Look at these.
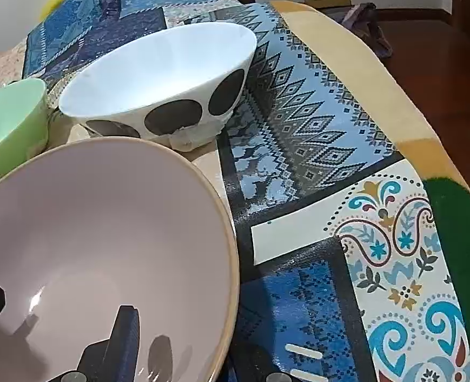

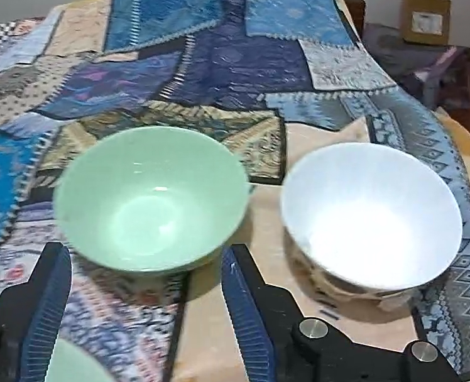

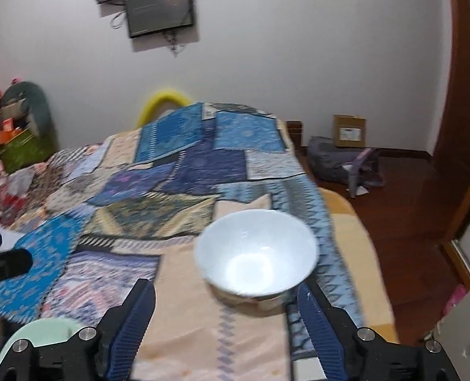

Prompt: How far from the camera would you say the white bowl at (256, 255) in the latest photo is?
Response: 32.5 cm

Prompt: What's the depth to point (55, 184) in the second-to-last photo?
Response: 32.7 cm

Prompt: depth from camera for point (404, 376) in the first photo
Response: 9.7 cm

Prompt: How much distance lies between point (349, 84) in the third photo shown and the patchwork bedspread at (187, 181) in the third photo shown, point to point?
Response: 142.9 cm

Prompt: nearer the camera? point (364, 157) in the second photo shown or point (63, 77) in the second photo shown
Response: Point (364, 157) in the second photo shown

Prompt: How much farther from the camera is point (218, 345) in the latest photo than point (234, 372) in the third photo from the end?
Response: 13.9 cm

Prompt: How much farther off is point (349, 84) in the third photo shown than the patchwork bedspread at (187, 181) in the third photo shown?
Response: 89.8 cm

